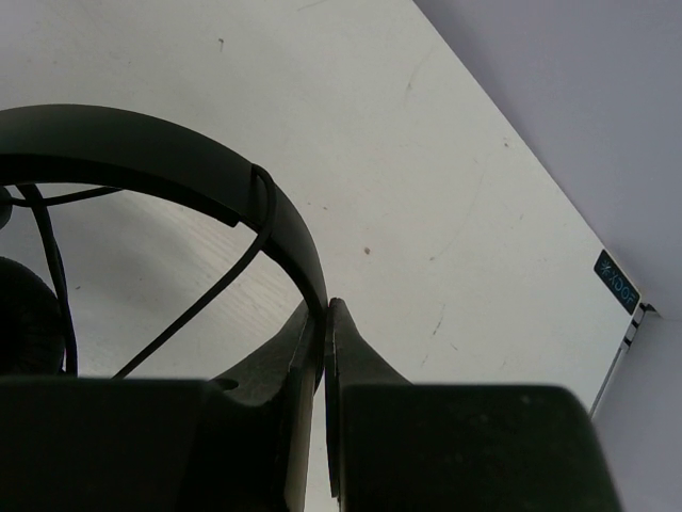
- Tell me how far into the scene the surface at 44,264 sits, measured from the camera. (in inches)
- About 10.9 in.
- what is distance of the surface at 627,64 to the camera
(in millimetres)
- Close to 338 mm.
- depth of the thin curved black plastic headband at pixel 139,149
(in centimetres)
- The thin curved black plastic headband at pixel 139,149 sits about 8.8 cm away.
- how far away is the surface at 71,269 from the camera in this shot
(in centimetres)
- 28.5 cm from the camera.
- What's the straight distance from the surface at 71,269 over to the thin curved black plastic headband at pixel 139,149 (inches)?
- They're about 9.6 in apart.
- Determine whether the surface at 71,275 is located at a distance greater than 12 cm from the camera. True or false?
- True.
